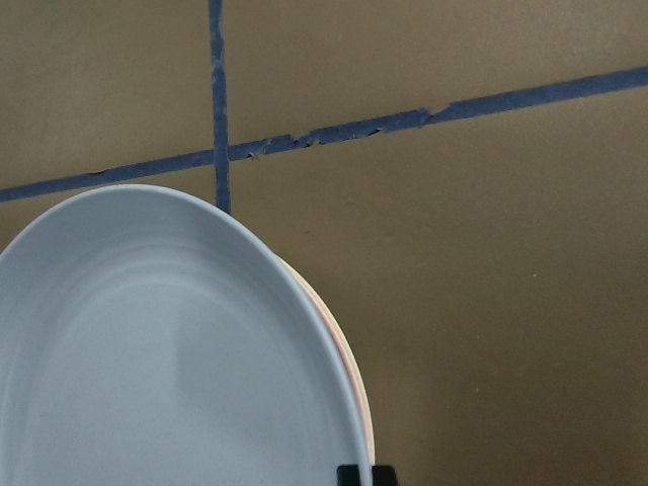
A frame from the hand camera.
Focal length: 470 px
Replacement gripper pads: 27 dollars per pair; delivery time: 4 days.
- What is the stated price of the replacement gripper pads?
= The replacement gripper pads cost 27 dollars per pair.
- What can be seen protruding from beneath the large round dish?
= A pale pinkish, curved rim
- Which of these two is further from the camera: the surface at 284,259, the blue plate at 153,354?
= surface at 284,259
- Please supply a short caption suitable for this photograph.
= A pale round dish rests over another round item on a brown surface marked with blue lines.
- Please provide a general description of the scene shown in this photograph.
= A plain, pale grey-blue round dish fills the lower left of the view, with the pale pinkish rim of another round item showing beneath it. They rest on a brown surface crossed by worn blue lines. Small dark tips, likely those of the gripper, are visible at the bottom edge.
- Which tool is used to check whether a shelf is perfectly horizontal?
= A spirit level
